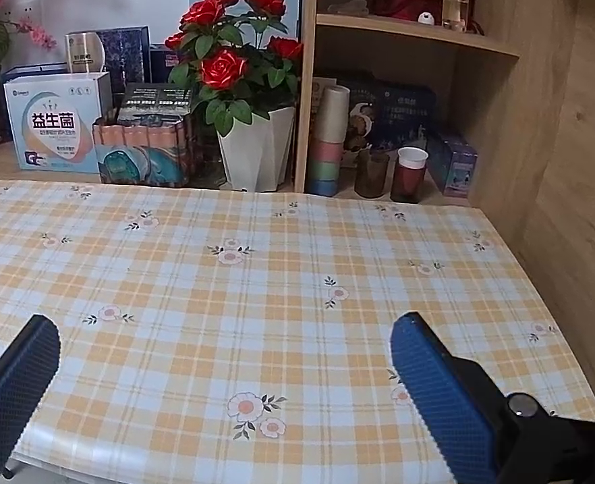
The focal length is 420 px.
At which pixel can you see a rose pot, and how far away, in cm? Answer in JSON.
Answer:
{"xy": [247, 96], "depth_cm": 72.8}

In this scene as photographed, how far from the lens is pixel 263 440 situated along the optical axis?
39.9cm

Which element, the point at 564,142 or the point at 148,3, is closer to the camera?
the point at 564,142

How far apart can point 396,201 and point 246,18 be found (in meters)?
0.493

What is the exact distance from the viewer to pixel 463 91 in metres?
0.955

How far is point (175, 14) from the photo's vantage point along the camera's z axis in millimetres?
948

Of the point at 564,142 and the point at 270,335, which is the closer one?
the point at 270,335

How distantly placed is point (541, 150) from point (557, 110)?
3.72 inches

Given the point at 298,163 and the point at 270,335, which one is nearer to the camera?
the point at 270,335

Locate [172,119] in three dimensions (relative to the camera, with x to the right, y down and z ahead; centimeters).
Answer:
(-27.6, -27.2, 87.1)

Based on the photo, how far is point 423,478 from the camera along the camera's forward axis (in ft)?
1.233

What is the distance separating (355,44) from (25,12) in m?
0.972

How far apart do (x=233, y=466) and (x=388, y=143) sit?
888 mm

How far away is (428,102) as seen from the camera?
3.299 ft

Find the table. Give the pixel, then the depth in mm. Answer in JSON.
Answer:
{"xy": [213, 285], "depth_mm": 590}

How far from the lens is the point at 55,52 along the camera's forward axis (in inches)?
38.92

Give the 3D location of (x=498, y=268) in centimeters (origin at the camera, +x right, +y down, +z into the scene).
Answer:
(36.4, 5.3, 68.6)

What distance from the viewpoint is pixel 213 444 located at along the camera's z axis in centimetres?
38.7

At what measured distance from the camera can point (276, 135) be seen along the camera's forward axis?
0.802m
